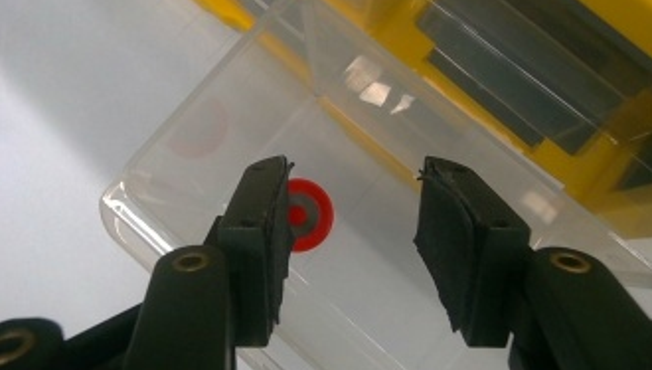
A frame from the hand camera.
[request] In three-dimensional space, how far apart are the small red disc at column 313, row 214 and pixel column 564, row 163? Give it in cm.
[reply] 11
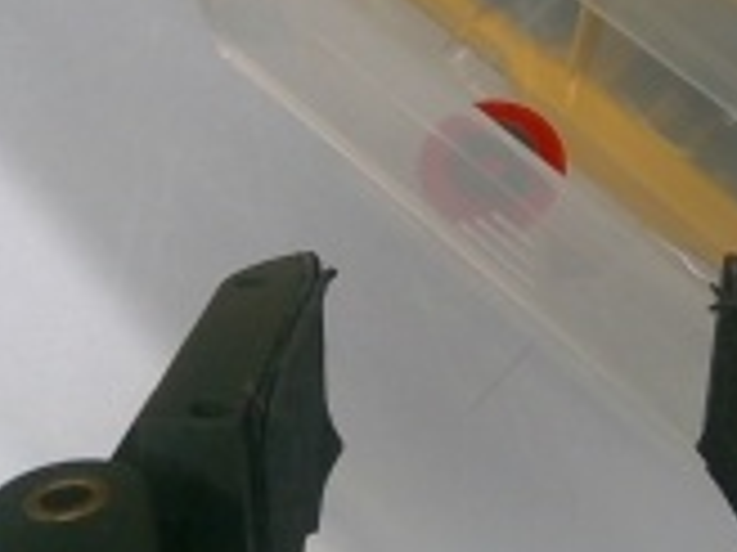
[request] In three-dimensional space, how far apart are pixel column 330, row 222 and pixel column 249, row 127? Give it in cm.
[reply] 5
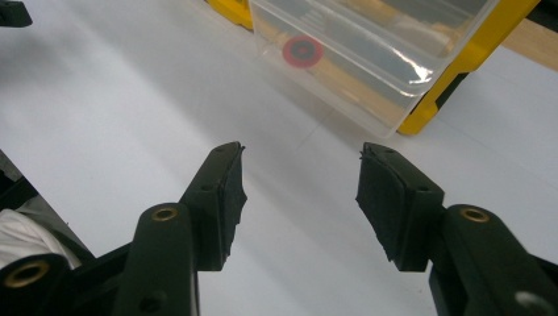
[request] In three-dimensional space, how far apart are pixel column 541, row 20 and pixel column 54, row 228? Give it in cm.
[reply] 74
